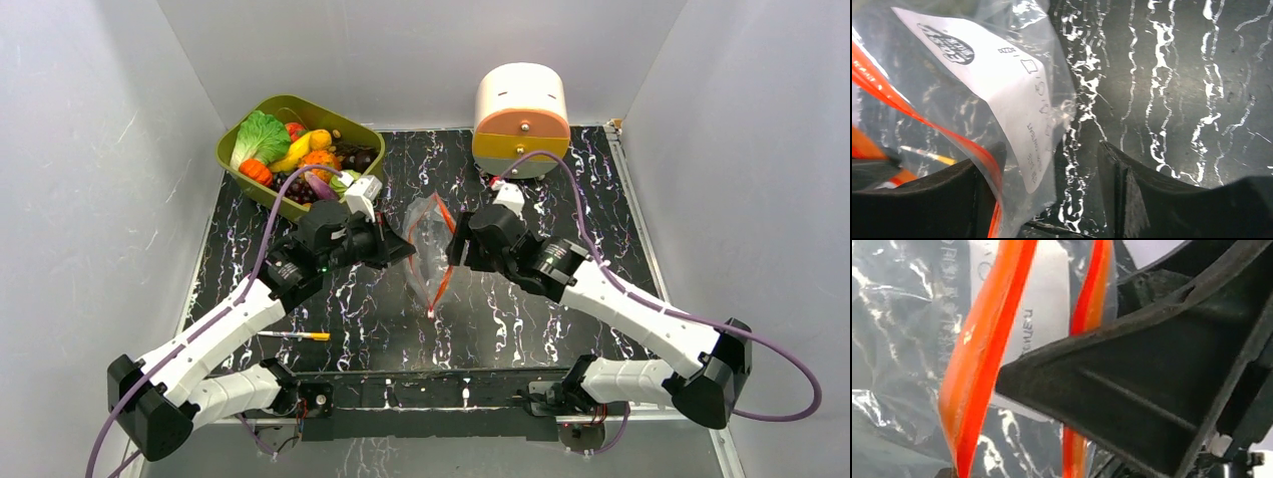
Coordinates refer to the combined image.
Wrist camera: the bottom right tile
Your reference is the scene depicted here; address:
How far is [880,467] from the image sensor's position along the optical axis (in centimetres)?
36.1

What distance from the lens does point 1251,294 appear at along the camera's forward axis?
16.4cm

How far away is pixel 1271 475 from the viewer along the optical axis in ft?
1.539

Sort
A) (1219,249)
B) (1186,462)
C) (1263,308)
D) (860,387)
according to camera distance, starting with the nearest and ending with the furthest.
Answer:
(1263,308), (1186,462), (1219,249), (860,387)

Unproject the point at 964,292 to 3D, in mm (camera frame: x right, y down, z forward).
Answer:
(-95, -63, 473)

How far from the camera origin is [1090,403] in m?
0.191

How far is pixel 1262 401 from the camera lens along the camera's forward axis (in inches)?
7.14

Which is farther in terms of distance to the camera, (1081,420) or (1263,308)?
(1081,420)

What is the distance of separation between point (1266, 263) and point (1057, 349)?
0.228ft

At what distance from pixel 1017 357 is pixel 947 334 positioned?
26.8cm

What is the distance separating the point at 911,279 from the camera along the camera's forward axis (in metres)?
0.432

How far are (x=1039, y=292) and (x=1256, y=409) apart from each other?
0.283 ft

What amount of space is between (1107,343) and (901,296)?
288 millimetres

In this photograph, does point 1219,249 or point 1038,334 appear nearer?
point 1038,334

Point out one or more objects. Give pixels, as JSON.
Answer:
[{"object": "red-orange zipper", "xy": [995, 322]}]

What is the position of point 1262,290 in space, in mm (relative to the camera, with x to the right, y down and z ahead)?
(58, -20, 163)

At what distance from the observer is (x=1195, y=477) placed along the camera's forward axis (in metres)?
0.481

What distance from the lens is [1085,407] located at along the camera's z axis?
19.2 centimetres
